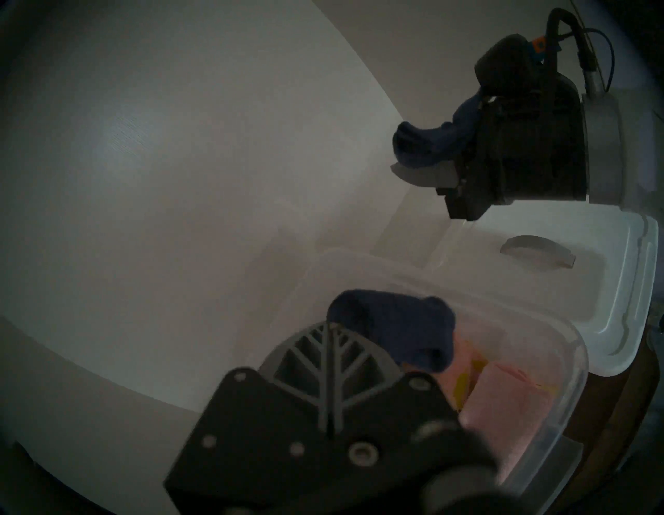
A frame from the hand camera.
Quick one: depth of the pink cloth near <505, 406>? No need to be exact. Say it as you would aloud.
twenty-seven centimetres
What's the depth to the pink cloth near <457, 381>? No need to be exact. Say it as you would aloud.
thirty-four centimetres
